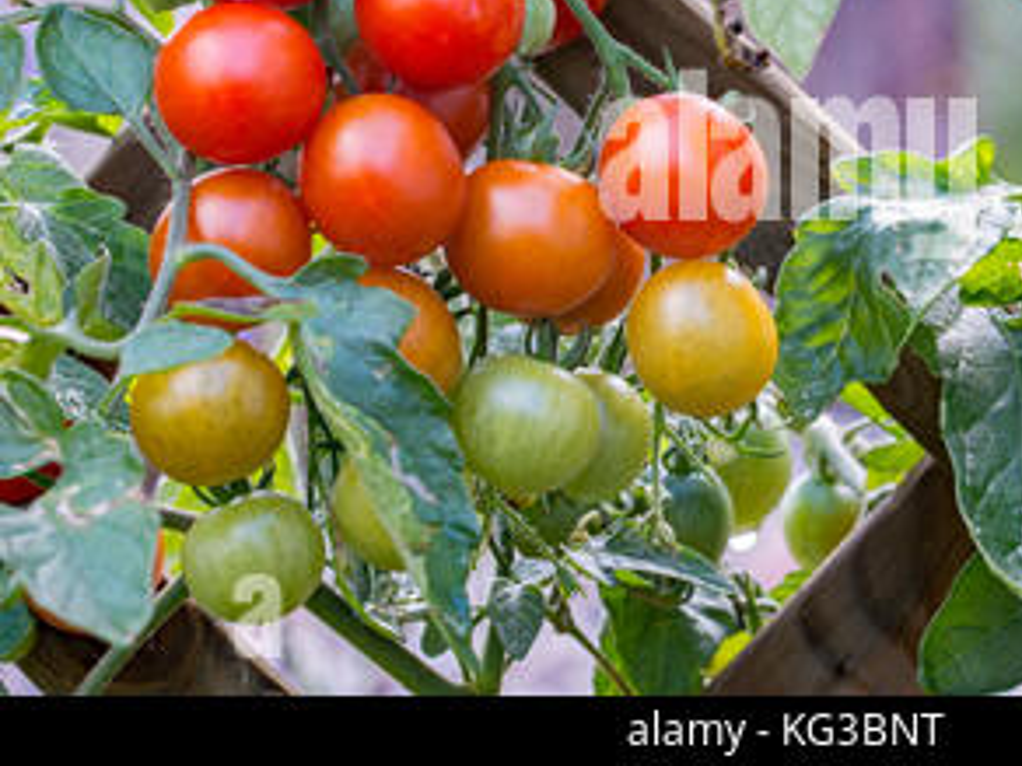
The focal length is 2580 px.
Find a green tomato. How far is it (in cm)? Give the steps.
Pixel: (526, 424)
Edge pixels: (460, 386), (589, 463)
Apparent size = sqrt((589 - 460)^2 + (463 - 386)^2) = 150 px
True size: about 2.5 cm
Depth = focal length * true size / apparent size = 2580 * 2.5 / 150 = 43.0 cm
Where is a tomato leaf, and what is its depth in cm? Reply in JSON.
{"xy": [985, 638], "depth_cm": 50.3}
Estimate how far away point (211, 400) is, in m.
0.41
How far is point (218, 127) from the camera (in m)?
0.42
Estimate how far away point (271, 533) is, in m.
0.43
